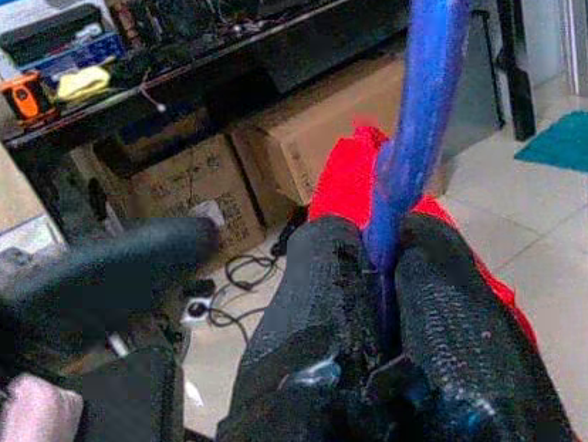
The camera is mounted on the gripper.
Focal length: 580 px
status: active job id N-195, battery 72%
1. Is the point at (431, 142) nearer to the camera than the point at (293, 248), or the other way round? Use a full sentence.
Comparing the point at (293, 248) and the point at (431, 142), the smaller distance from the camera belongs to the point at (431, 142).
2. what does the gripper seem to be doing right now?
it seems to be holding or reaching for a long bluish-purple object between its dark fingers, though the wider task isn't clear.
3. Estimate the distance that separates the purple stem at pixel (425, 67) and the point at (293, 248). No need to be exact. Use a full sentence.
The purple stem at pixel (425, 67) and the point at (293, 248) are 34 millimeters apart.
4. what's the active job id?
the active job id is N-195.
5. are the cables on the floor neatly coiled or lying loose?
they're lying loose in messy loops on the floor.
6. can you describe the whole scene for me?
it's a cluttered workspace seen from above, with a dark desk full of odds and ends and cardboard boxes stored underneath. two dark textured fingers are in the foreground with a long bluish-purple object between them and something bright red behind. the floor is pale tile, with black cables on it and a teal mat off to the right.
